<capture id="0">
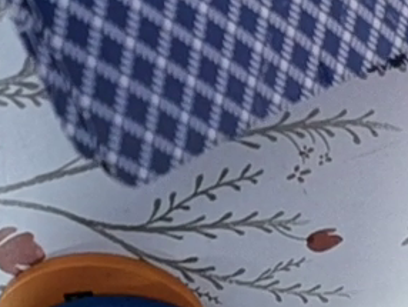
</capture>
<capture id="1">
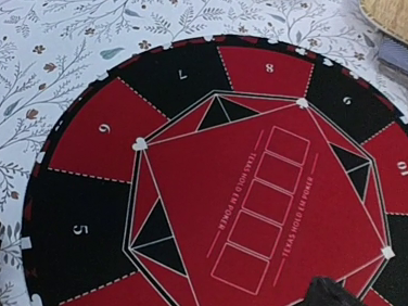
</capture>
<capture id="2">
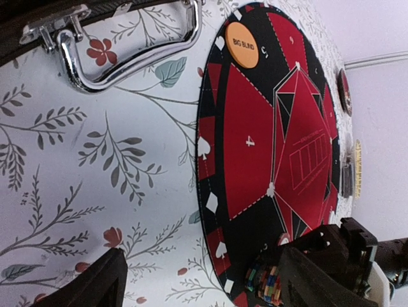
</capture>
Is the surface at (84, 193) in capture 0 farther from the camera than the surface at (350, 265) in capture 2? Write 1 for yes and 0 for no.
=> 0
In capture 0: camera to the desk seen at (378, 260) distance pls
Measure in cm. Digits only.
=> 10.1
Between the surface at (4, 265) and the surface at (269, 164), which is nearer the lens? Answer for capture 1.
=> surface at (4, 265)
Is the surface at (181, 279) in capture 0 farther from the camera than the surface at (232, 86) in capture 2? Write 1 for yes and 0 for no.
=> 0
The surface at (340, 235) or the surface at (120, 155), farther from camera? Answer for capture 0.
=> surface at (340, 235)
